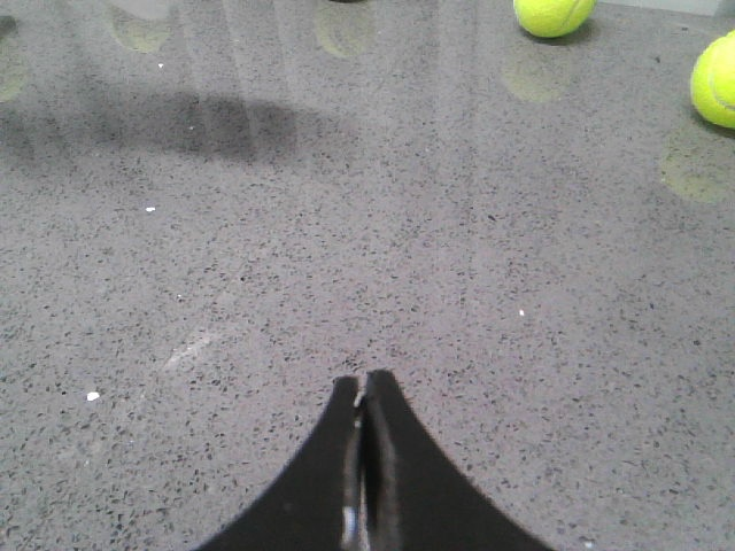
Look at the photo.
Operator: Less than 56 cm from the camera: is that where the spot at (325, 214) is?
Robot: Yep.
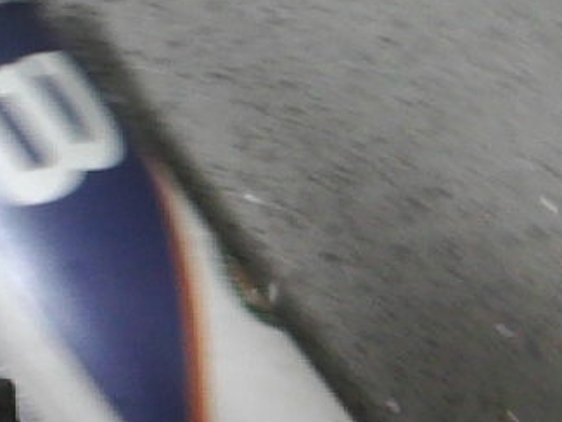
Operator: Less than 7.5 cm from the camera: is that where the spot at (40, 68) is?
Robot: Nope.
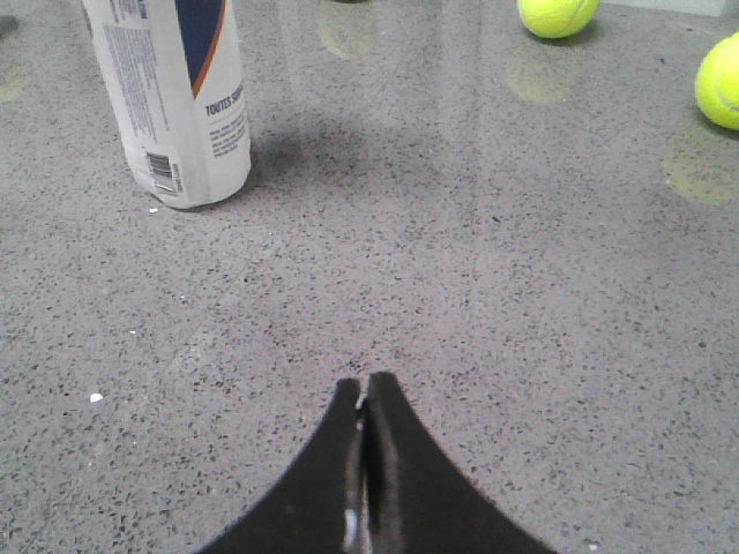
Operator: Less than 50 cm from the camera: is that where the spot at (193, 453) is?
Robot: Yep.
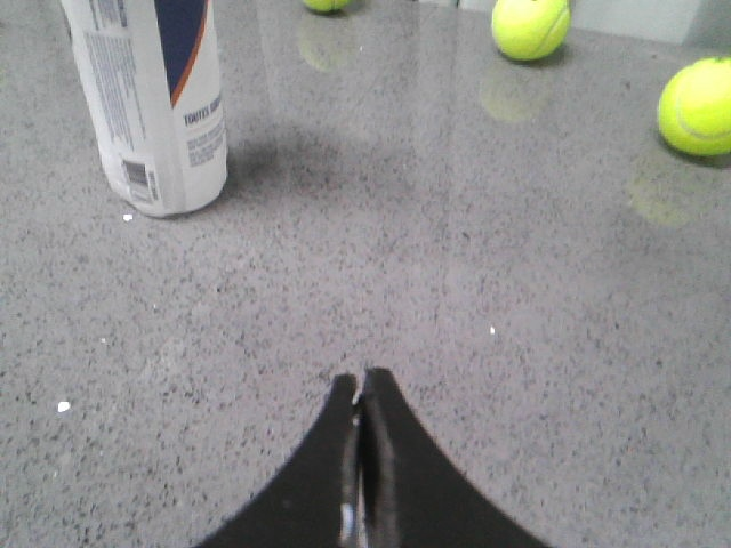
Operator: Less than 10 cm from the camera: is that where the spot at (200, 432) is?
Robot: Nope.
